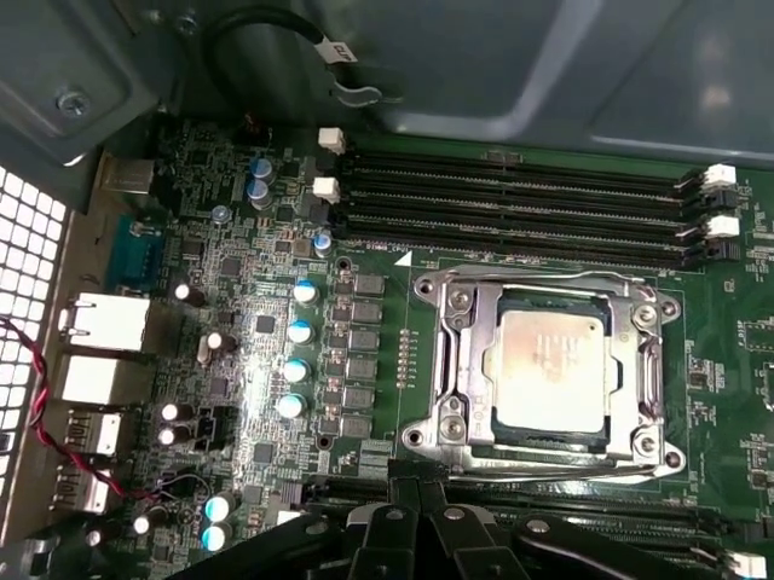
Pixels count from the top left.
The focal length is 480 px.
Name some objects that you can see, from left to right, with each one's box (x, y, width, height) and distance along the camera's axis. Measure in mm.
silver ethernet port: [57, 354, 98, 51], 146 mm
silver ethernet port: [59, 292, 122, 63], 149 mm
green motherboard: [117, 122, 657, 457], 177 mm
blue silver capacitor: [202, 522, 30, 30], 157 mm
blue silver capacitor: [246, 179, 27, 31], 180 mm
blue silver capacitor: [249, 156, 27, 29], 183 mm
blue silver capacitor: [283, 358, 29, 25], 168 mm
blue silver capacitor: [287, 320, 27, 26], 170 mm
blue silver capacitor: [293, 279, 26, 27], 173 mm
blue silver capacitor: [313, 231, 20, 28], 177 mm
black memory slot: [335, 216, 348, 52], 185 mm
black memory slot: [341, 151, 362, 47], 188 mm
black memory slot: [342, 175, 338, 46], 188 mm
black memory slot: [347, 196, 336, 49], 186 mm
metal CPU socket bracket: [402, 266, 284, 217], 170 mm
silver computer processor: [484, 311, 122, 122], 170 mm

